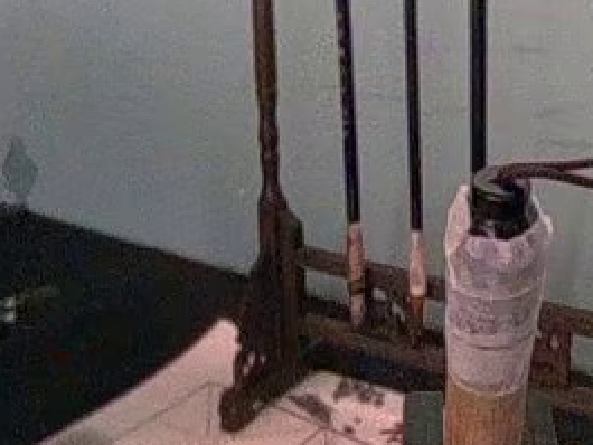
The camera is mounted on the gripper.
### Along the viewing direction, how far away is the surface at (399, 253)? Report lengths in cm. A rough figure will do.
68cm, roughly.

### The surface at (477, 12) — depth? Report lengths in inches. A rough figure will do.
I'd estimate 16in.

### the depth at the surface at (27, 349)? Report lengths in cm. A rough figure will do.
That's 71cm.

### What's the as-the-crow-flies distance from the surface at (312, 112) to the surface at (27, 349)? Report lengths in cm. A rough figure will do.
Looks like 28cm.

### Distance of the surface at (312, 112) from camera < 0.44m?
no

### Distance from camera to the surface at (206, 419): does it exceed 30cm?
yes

